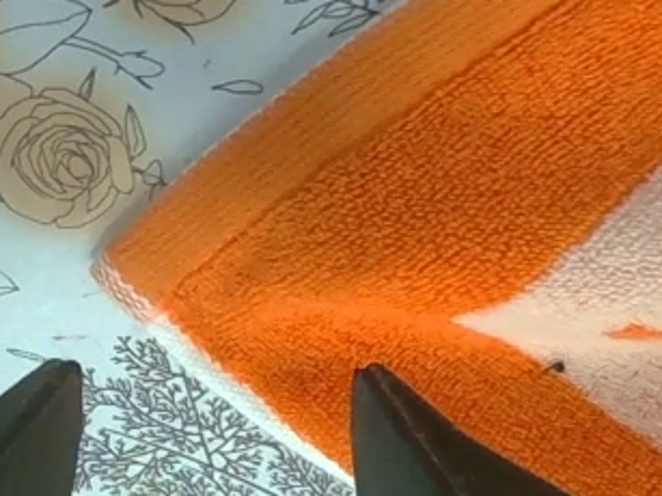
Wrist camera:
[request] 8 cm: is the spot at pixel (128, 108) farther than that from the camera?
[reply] yep
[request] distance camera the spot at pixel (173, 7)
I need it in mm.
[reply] 153 mm
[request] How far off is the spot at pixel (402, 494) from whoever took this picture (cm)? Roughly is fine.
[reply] 11 cm
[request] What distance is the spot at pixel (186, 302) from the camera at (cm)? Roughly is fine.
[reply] 18 cm
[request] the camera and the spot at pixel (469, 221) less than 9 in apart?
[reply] yep
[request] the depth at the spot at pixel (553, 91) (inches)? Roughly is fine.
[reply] 7 in
